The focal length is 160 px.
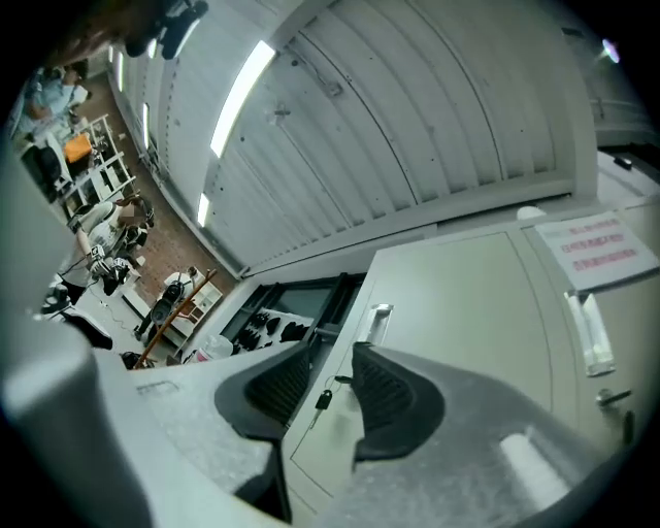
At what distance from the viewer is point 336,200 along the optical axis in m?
1.54

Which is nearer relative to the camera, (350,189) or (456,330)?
(456,330)

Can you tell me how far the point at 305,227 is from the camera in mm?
2039

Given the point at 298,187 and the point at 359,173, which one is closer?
the point at 359,173

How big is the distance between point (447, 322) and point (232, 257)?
5039mm

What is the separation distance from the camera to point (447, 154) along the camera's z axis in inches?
32.39

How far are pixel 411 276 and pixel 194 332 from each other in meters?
4.92

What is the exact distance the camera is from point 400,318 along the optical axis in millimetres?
221

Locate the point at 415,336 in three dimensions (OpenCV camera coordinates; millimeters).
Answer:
(115, 98, 185)

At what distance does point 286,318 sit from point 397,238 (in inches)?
65.51

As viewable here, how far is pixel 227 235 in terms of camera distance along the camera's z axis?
342.2 centimetres

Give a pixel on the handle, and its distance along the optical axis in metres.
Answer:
(380, 323), 0.237 metres

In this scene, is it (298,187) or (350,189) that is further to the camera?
(298,187)

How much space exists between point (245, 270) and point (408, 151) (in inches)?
180.46

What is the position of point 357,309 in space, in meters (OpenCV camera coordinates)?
(0.053, 0.088, 0.291)

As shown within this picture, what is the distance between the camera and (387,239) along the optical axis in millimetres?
1274

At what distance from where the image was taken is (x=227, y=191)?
2224 mm

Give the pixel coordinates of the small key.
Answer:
(323, 399)

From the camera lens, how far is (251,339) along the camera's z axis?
6.667ft
